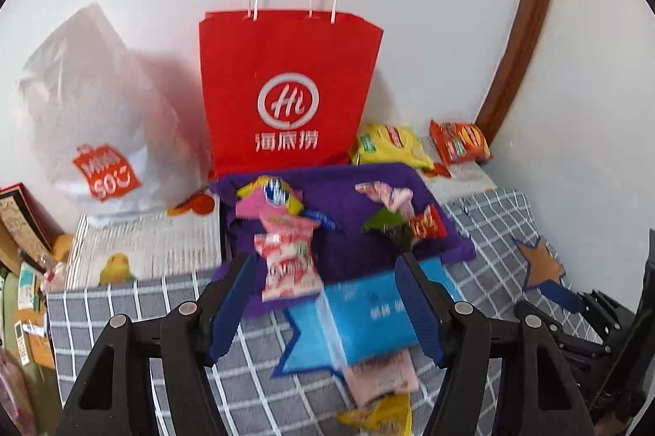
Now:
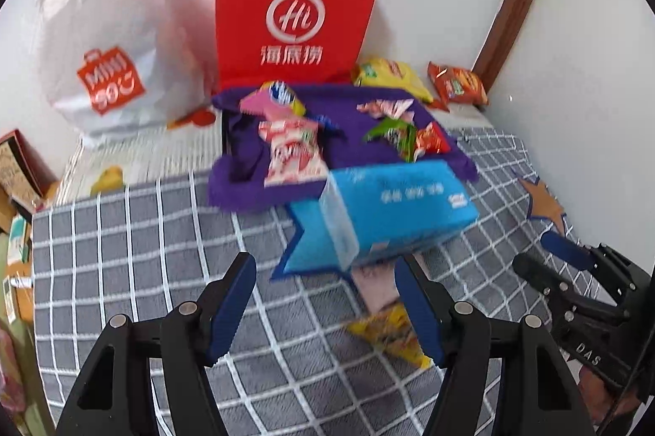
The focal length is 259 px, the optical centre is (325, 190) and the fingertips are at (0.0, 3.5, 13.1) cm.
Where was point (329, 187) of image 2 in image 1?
[322, 301]
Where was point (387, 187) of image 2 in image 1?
[376, 304]
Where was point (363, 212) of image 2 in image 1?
[352, 331]
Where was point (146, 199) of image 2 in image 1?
[154, 297]
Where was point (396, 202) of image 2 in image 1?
[385, 317]
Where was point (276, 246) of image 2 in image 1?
[275, 348]
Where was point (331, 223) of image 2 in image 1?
[325, 330]
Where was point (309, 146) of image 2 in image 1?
[303, 259]
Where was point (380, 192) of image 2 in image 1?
[370, 309]
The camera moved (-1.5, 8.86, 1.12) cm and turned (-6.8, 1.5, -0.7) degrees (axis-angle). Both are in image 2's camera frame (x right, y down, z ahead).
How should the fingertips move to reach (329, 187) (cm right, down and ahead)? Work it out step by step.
Match in image 1: (322, 301)
Lens distortion: too large to triangulate
Estimated depth: about 25.6 cm
Right of the camera = (x - centre x) * depth / focal length = (329 - 325) * 25.6 / 259 = 0.4 cm
Down from the camera = (y - centre y) * depth / focal length = (187 - 190) * 25.6 / 259 = -0.3 cm
From the fingertips = (right, down, depth) - fingertips = (0.4, -0.3, 25.6) - (0.0, 3.5, 13.1) = (0.4, -3.8, 12.5) cm
Between the fingers? no
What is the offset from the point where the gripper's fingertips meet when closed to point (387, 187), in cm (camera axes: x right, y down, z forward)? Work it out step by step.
Match in image 1: (376, 304)
Lens distortion: too large to triangulate
Estimated depth: about 24.5 cm
Right of the camera = (x - centre x) * depth / focal length = (387 - 325) * 24.5 / 259 = 5.9 cm
Down from the camera = (y - centre y) * depth / focal length = (187 - 190) * 24.5 / 259 = -0.3 cm
From the fingertips = (right, down, depth) - fingertips = (5.9, -0.3, 24.5) - (0.0, 3.5, 13.1) = (5.9, -3.8, 11.4) cm
Between the fingers? no
